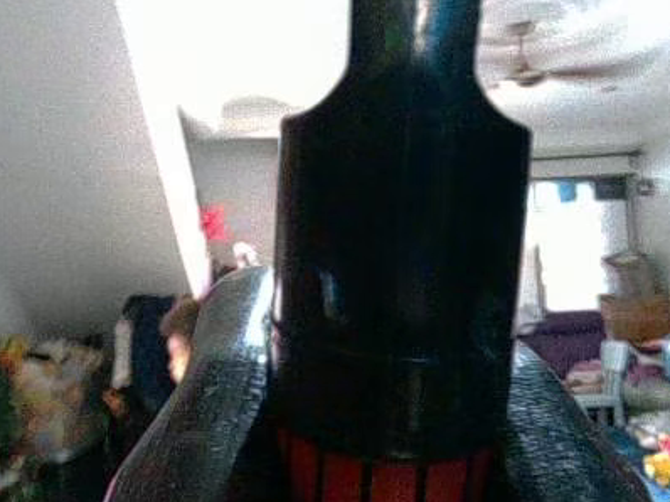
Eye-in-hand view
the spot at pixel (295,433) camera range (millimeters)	60
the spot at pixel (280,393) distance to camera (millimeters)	61
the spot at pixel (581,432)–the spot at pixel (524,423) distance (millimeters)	5
